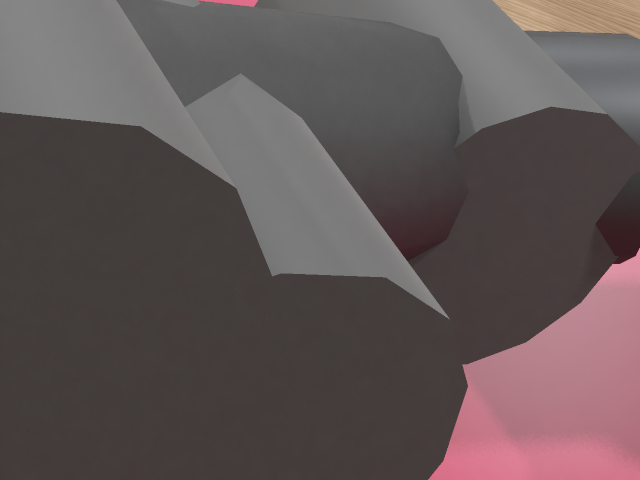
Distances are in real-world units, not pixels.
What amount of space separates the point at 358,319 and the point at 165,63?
0.07 meters

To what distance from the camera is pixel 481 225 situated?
0.42 metres

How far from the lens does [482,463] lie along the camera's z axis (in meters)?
0.53

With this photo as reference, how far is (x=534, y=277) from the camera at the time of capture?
45.3 cm

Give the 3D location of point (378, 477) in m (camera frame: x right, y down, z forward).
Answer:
(0.013, 0.051, 0.299)

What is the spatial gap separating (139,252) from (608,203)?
0.817 feet

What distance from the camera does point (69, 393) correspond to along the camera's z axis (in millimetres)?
242

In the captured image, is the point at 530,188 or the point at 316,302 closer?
the point at 316,302

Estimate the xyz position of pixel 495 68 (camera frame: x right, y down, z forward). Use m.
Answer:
(0.053, -0.052, 0.419)

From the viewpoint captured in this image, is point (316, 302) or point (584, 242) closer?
point (316, 302)

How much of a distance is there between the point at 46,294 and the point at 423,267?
0.703 feet

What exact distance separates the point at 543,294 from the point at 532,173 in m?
0.06

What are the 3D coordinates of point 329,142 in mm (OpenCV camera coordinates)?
(2, -23, 333)

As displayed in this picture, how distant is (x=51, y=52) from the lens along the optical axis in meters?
0.22

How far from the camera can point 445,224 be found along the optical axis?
413 millimetres

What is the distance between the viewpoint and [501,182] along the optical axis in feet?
1.37

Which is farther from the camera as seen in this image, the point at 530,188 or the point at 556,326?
the point at 556,326

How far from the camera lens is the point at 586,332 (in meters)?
0.58

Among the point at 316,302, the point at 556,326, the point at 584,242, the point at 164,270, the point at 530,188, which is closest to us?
the point at 164,270

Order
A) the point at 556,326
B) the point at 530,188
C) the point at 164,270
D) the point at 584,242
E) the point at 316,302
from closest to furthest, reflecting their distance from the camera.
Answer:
the point at 164,270
the point at 316,302
the point at 530,188
the point at 584,242
the point at 556,326

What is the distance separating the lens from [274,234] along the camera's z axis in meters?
0.26

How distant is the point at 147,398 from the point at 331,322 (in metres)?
0.04
